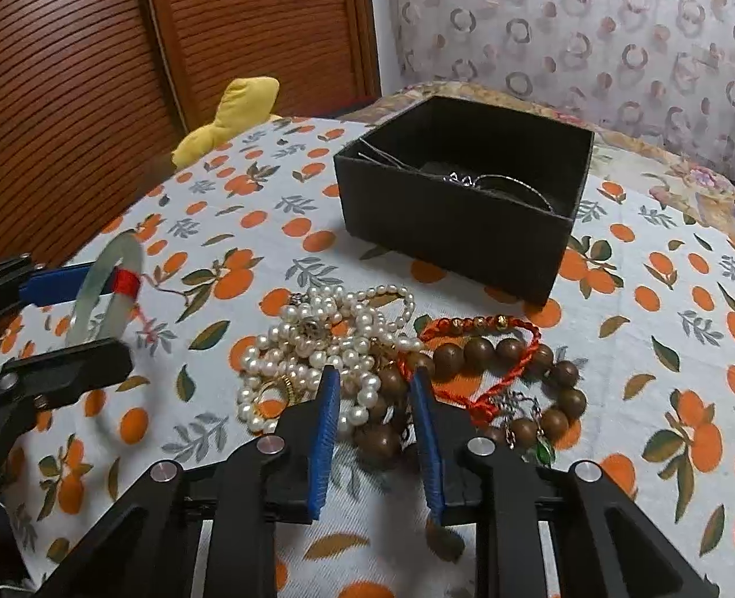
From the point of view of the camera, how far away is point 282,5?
736 millimetres

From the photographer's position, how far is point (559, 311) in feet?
0.545

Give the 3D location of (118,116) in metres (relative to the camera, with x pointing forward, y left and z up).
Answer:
(0.571, 0.564, 0.404)

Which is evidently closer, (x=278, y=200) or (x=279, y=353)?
(x=279, y=353)

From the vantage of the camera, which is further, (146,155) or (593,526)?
(146,155)

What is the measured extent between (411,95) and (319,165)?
3.345 feet

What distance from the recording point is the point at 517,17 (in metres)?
1.304

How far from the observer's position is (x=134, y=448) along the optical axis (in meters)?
0.139

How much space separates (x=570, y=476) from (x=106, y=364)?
0.467ft

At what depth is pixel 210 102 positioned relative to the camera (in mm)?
722

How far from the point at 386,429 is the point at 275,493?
6.7cm

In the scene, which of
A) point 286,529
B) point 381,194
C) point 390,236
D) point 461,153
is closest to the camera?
point 286,529

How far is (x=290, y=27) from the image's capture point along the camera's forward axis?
0.803 m

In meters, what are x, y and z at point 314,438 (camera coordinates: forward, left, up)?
(0.084, 0.014, -0.035)

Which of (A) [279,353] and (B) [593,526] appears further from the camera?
(A) [279,353]

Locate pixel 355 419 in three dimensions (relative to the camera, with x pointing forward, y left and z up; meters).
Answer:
(0.126, 0.005, -0.044)

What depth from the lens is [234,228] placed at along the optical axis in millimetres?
249

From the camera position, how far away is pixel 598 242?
7.71 inches

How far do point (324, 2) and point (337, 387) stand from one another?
1.230 metres

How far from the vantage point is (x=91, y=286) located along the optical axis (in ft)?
0.462

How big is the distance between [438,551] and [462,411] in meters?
0.059

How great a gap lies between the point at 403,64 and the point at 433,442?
93.14 inches

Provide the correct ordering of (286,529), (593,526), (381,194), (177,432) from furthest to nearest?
(381,194) → (177,432) → (286,529) → (593,526)
